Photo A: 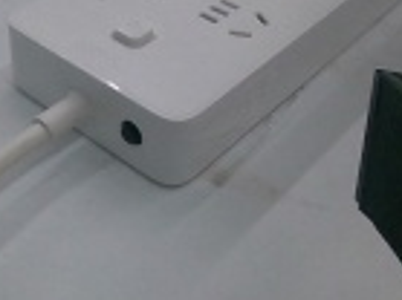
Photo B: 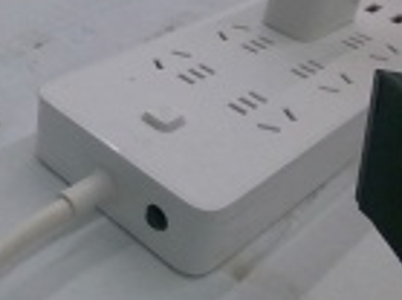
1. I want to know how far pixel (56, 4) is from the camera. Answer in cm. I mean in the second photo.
35
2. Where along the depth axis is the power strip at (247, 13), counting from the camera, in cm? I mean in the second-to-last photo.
24
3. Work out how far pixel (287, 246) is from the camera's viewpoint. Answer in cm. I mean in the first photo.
20
